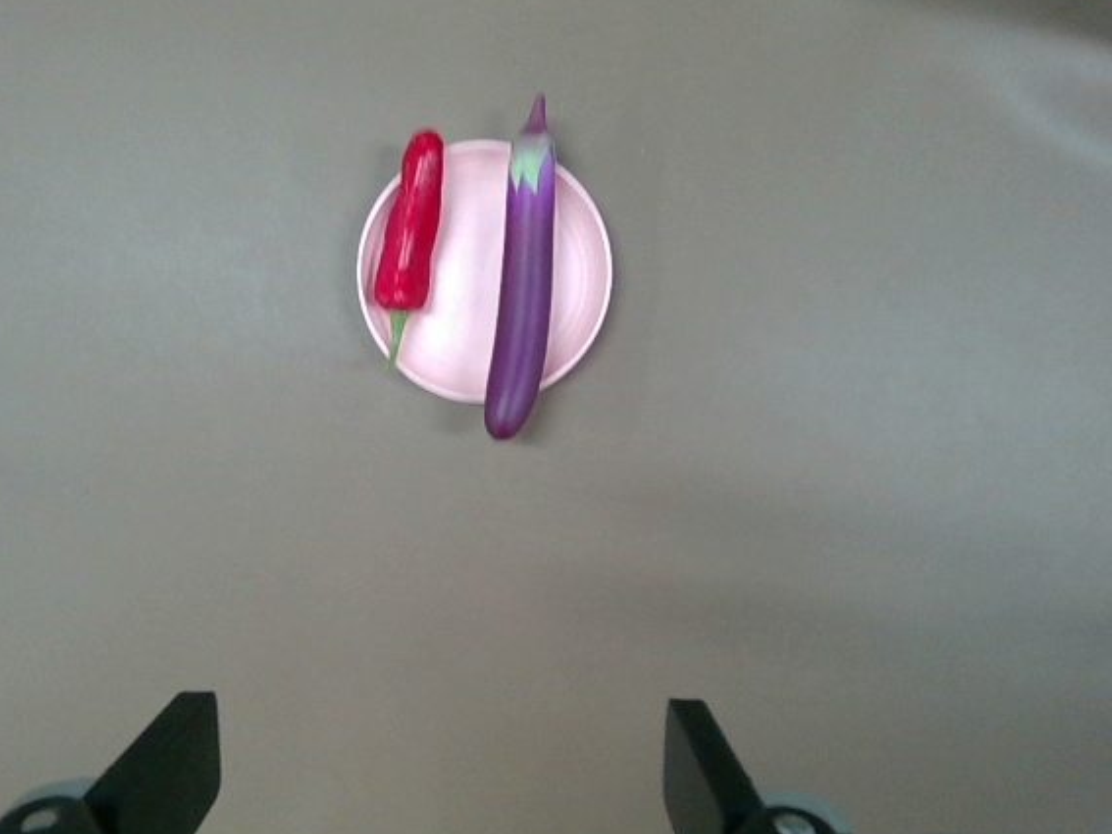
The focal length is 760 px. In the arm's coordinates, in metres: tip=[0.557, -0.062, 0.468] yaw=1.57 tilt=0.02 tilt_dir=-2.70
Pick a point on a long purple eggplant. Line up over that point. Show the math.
Long purple eggplant: pixel (520, 338)
Going straight down, the gripper lands at: (483, 491)
Gap right in the image: about 0.031 m
Gap up in the image: about 0.119 m
Image right, in the arm's axes = (cos(yaw), sin(yaw)) = (cos(1.57), sin(1.57)) = (0.001, 1.000)
Image up, in the arm's axes = (-sin(yaw), cos(yaw)) = (-1.000, 0.001)
Move = gap right * image right + gap up * image up = 0.031 * (0.001, 1.000) + 0.119 * (-1.000, 0.001) = (-0.119, 0.031) m
Goal = tip + move = (0.557, -0.062) + (-0.119, 0.031) = (0.438, -0.031) m
Distance to move = sqrt((-0.119)^2 + 0.031^2) = 0.123 m
Already lined up (within 0.02 m)? 0.123 >= 0.02, so no
